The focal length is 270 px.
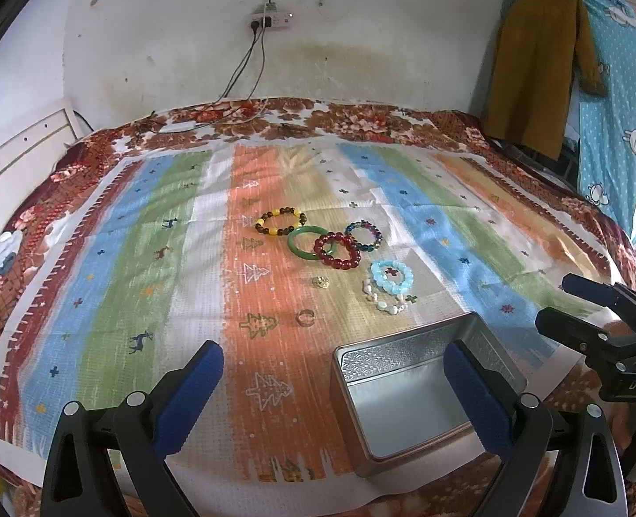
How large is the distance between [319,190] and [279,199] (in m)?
0.092

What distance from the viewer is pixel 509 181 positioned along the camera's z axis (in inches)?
31.61

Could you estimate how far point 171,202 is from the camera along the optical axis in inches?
18.99

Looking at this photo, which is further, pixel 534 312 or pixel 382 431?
pixel 534 312

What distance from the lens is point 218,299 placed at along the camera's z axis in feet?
1.014

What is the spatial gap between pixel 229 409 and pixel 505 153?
4.516 ft

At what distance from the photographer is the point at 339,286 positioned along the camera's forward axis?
34.4 cm

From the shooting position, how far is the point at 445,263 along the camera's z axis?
1.300 ft

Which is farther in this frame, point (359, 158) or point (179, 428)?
point (359, 158)

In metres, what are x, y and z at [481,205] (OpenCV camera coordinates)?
(0.416, -0.140, 0.596)

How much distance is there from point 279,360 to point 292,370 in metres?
0.017

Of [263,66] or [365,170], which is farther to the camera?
[263,66]

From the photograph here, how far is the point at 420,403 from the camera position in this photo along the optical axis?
0.699 ft

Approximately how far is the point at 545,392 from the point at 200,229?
51.7 centimetres

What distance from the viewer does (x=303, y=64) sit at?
937 millimetres

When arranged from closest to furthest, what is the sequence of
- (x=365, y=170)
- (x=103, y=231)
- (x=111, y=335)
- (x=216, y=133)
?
(x=111, y=335) → (x=103, y=231) → (x=365, y=170) → (x=216, y=133)

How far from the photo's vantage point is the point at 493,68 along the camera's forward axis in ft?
2.809

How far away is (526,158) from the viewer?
94.6cm

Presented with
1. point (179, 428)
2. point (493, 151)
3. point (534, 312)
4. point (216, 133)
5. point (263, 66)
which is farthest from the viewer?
point (493, 151)

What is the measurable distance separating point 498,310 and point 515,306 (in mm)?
36

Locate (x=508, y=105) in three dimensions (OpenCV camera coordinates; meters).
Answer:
(0.897, -0.755, 0.909)

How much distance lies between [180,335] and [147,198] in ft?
1.266

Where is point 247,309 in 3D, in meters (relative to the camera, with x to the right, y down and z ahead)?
(-0.082, 0.059, 0.304)
